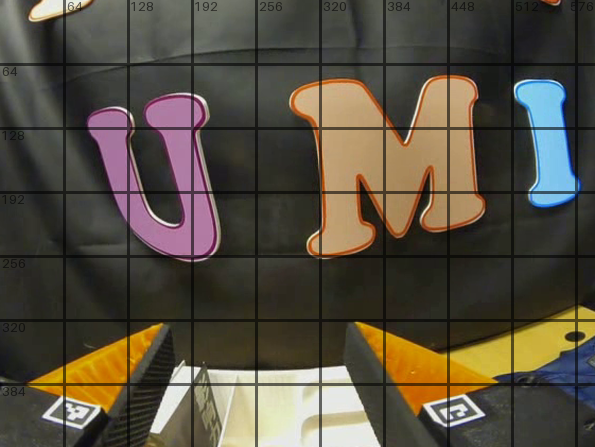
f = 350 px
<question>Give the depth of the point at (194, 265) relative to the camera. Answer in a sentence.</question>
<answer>It's about 55.8 cm away.</answer>
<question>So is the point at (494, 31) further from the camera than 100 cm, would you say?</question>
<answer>No.</answer>
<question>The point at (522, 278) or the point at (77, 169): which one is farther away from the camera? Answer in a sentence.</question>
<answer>I'd go with the point at (522, 278).</answer>
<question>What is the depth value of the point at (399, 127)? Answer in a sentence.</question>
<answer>Its depth is about 51.9 cm.</answer>
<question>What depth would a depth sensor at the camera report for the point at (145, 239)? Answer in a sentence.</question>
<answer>That's 54.2 cm.</answer>
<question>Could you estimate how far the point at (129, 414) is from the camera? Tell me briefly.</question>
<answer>Approximately 7.8 cm.</answer>
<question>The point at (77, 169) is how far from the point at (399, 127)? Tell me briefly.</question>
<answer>Roughly 57.3 cm.</answer>
